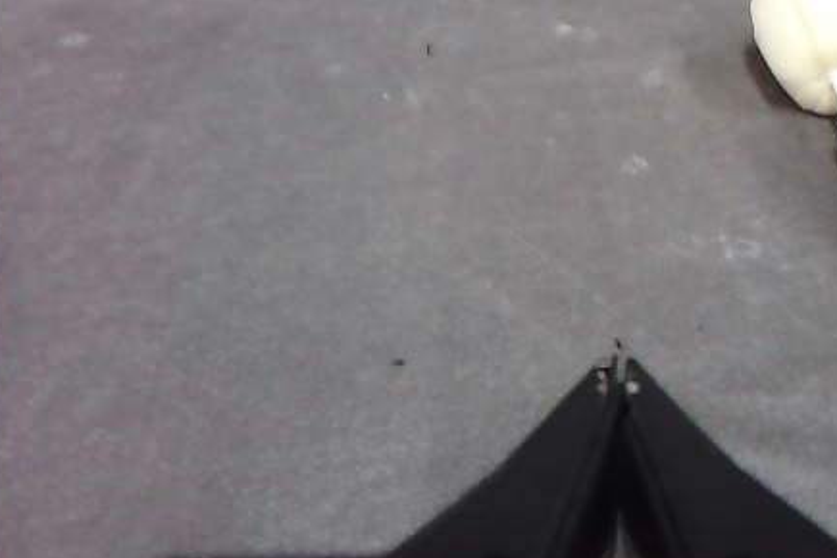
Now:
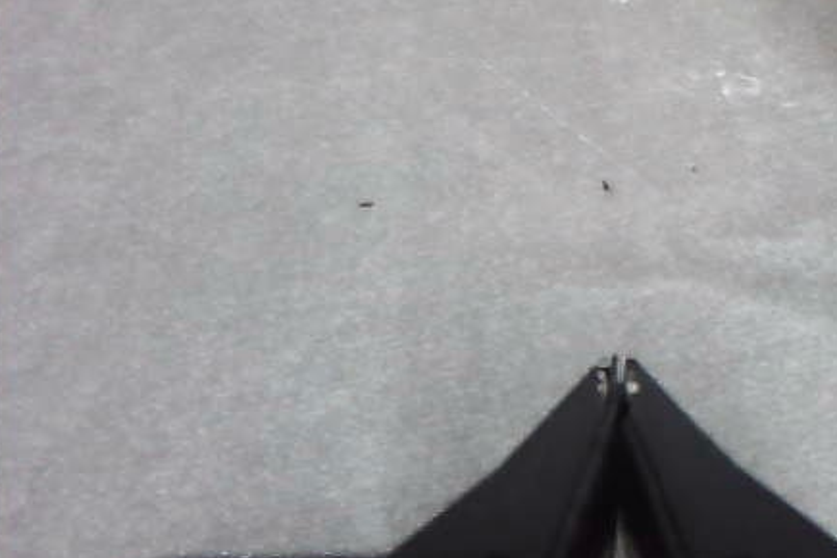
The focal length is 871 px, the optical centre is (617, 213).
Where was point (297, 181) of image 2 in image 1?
[336, 341]
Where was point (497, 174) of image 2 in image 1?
[519, 333]
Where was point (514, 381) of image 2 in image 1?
hidden
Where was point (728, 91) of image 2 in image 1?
[730, 254]
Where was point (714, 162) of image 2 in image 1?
[718, 322]
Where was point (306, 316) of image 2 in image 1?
[342, 469]
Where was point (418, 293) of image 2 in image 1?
[445, 447]
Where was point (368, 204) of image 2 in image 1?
[400, 363]
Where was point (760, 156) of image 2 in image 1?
[760, 316]
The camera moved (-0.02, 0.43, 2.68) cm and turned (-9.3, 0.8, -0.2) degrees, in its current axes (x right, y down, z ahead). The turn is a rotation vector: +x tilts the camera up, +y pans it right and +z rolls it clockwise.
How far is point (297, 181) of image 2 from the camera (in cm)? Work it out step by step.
Same point in image 1: (336, 341)
Lens distortion: small
Without the rotation = (336, 341) rotated by (9.3, -0.8, 0.2) degrees = (325, 198)
Parallax in x = 325 - 297 = 28 px
Pixels from centre = 325 - 617 = -292 px
Depth = (focal length * move right - pixels from centre * move ahead) / parallax = (871 * (-0.02) - (-292) * 2.68) / 28 = (-17.42 - (-782.56)) / 28 = 765.14 / 28 = 27.3 cm
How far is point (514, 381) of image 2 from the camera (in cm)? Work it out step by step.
Same point in image 1: hidden, so can't triangulate
Depth ~ 21.5 cm
